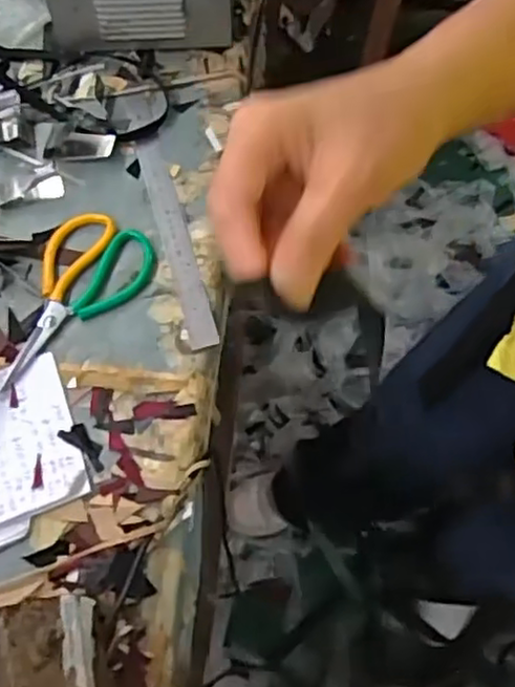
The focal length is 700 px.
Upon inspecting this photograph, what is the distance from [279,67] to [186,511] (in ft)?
4.789

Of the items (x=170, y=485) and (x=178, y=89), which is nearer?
(x=170, y=485)

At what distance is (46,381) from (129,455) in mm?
102

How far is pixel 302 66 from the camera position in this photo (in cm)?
181.1

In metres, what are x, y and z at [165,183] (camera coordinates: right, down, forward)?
(-0.099, -0.172, 0.721)

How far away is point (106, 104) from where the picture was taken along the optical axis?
2.447ft

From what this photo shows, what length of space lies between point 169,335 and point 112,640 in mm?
249

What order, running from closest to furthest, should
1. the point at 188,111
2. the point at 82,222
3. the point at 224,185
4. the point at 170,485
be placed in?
1. the point at 224,185
2. the point at 170,485
3. the point at 82,222
4. the point at 188,111

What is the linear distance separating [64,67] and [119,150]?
14.1 cm

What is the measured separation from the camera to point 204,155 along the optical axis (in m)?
0.734

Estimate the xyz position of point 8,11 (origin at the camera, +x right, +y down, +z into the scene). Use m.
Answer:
(-0.310, -0.414, 0.803)

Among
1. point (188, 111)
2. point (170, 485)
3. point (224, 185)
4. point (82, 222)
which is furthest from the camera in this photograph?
point (188, 111)

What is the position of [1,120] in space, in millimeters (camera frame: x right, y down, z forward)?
(-281, -245, 721)

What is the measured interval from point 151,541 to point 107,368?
0.151 meters

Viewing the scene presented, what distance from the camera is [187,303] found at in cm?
66.5

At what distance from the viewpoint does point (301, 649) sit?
1246 millimetres

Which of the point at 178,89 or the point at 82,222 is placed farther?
the point at 178,89

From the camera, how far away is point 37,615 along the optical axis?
457 millimetres

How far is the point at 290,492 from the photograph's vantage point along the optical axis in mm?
1270

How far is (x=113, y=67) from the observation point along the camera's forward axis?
77.9cm

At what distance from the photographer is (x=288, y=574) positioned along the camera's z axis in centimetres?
127.1

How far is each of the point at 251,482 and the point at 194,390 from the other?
66.8cm

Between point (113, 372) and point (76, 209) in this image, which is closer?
point (113, 372)
